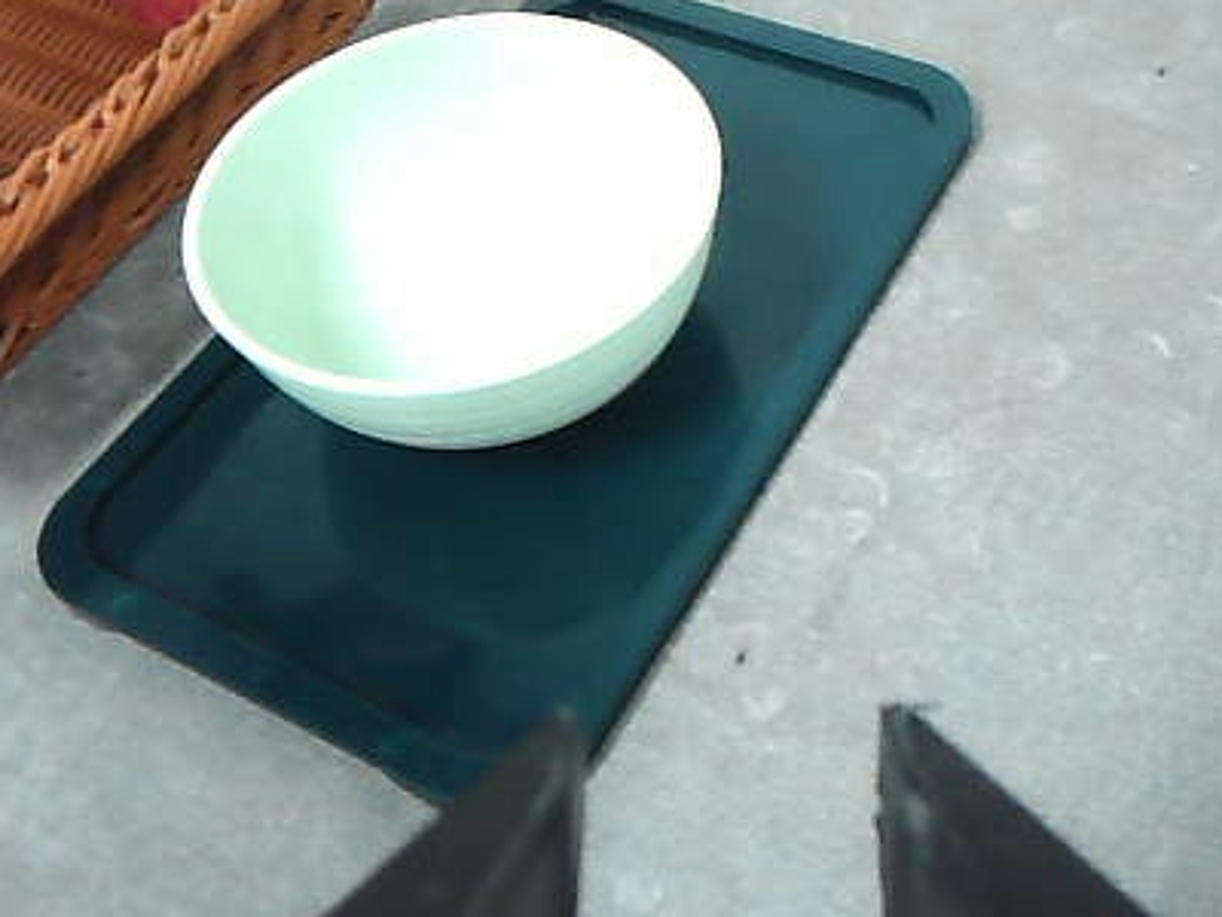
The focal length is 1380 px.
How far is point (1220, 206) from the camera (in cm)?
40.4
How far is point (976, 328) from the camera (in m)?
0.385
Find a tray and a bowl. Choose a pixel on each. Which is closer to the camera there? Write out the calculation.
Tray: at (410, 603), depth: about 34.3 cm
Bowl: at (450, 230), depth: about 39.9 cm
Depths: 34.3 < 39.9
Closer to the camera: tray
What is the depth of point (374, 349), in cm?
37.7
